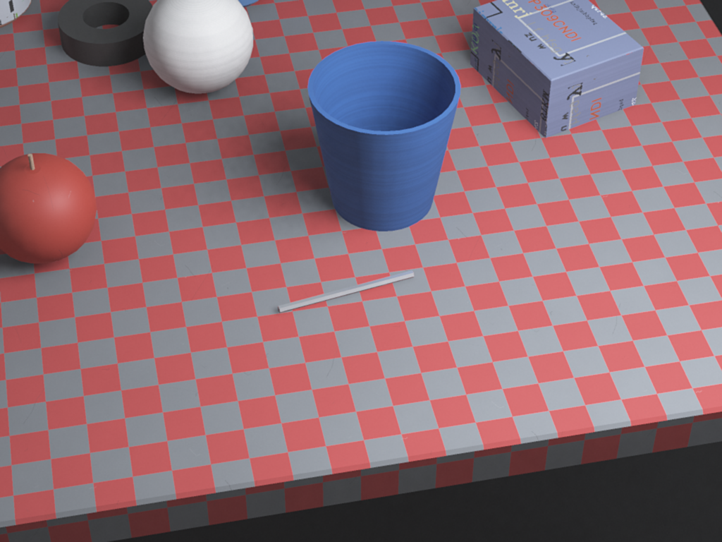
How far away from the viewer does the ball at column 198, row 43 sit? [cm] Answer in JSON.
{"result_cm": 102.1}
How far away from the viewer does the spot at pixel column 433, row 20 sit? [cm] Answer in JSON.
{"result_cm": 113.3}
How far away from the viewer does the cup at column 383, row 100 sit? [cm] Answer in JSON.
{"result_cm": 98.9}
How far away from the viewer does the box at column 555, row 61 sit? [cm] Answer in JSON.
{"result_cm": 102.0}
How far away from the viewer does the spot at pixel column 469, row 512 sit? [cm] Answer in JSON.
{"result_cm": 170.0}
How far away from the viewer does the spot at pixel column 684, row 66 sit? [cm] Answer in JSON.
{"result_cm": 109.4}
From where this photo was taken, how far away is the spot at pixel column 197, row 36? [cm] Answer in JSON.
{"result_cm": 102.0}
dist the ball at column 198, row 43 to the box at column 555, row 61? [cm] Answer in JSON.
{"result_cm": 22.7}
